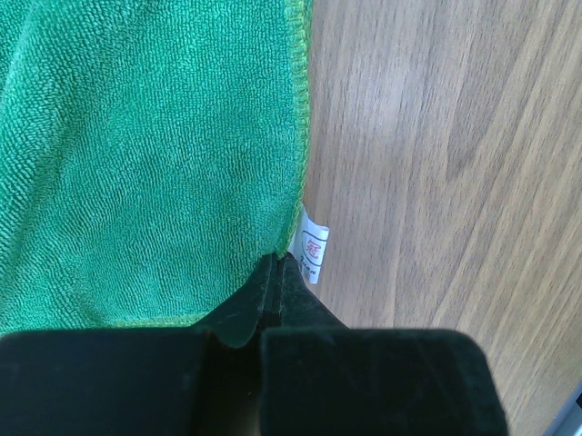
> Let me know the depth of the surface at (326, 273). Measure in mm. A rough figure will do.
156
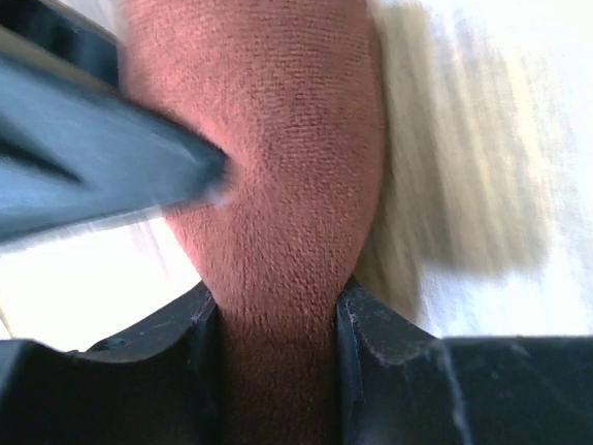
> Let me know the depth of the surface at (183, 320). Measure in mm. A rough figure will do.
88
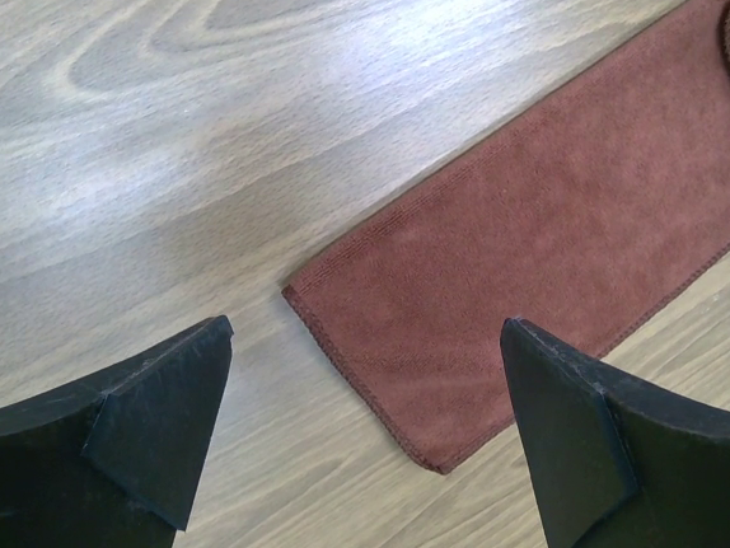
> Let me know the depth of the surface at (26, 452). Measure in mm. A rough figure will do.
68
